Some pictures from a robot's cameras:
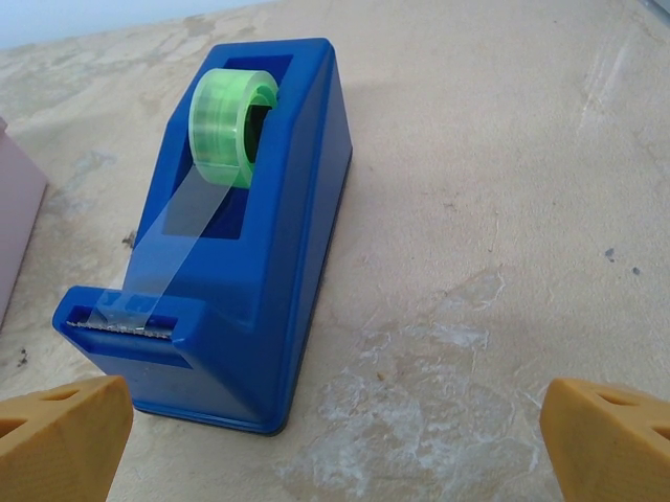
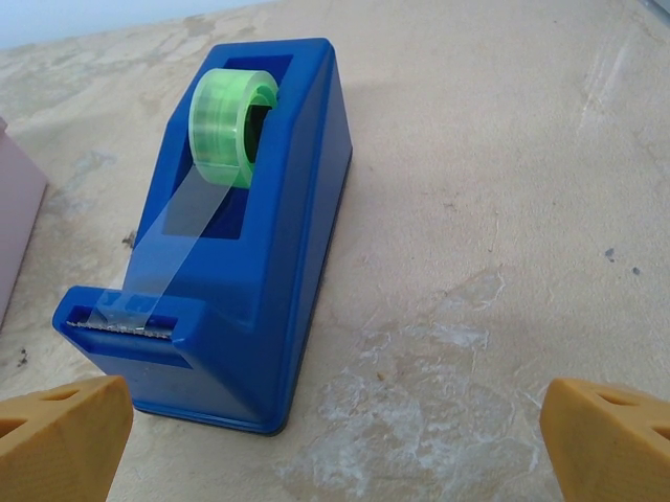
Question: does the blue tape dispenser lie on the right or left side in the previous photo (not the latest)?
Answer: Left

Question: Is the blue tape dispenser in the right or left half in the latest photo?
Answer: Left

